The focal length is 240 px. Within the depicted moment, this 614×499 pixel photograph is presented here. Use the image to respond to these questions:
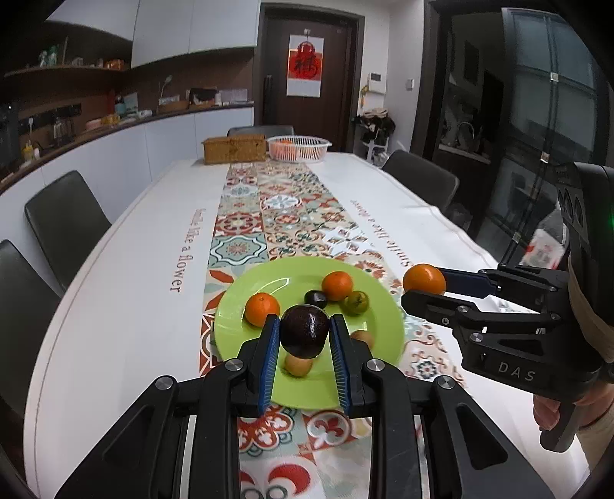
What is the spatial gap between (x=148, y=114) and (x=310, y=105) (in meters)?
1.493

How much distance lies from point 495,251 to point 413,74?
4.960 feet

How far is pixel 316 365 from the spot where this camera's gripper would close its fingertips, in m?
0.123

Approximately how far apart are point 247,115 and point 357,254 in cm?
164.7

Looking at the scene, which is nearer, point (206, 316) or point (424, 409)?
point (424, 409)

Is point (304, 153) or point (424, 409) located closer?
point (424, 409)

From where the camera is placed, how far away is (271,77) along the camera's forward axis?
1688mm

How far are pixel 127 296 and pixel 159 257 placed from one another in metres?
0.100

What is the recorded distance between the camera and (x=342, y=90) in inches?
73.93

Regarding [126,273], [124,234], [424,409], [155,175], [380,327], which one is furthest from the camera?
[155,175]

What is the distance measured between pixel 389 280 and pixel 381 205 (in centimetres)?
29.4

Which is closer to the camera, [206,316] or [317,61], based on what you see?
[206,316]

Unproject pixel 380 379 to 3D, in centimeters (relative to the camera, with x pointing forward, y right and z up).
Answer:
(7.1, 2.6, -4.1)

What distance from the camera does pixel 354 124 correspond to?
1977mm

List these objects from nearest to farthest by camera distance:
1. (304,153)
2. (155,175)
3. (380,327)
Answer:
(380,327)
(304,153)
(155,175)

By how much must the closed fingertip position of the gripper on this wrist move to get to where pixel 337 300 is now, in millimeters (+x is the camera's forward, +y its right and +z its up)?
(158, 41, -14)

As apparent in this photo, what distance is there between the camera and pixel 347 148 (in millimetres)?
2148

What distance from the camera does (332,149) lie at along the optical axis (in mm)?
2249

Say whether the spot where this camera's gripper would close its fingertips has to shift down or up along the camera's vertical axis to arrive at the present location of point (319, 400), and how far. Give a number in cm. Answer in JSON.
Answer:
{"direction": "down", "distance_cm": 8.9}

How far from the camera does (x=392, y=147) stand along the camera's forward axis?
6.178 ft

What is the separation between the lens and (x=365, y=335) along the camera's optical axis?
0.766 feet

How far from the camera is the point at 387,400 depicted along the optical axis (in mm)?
60

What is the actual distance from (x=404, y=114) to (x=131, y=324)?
2.196 m

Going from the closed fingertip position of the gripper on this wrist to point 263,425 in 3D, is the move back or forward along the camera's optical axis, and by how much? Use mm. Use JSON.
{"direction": "forward", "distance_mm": 45}

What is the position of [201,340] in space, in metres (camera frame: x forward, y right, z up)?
(0.245, -0.119, -0.092)

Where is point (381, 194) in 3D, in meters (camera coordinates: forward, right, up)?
(0.647, 0.226, 0.193)

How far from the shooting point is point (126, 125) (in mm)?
1049
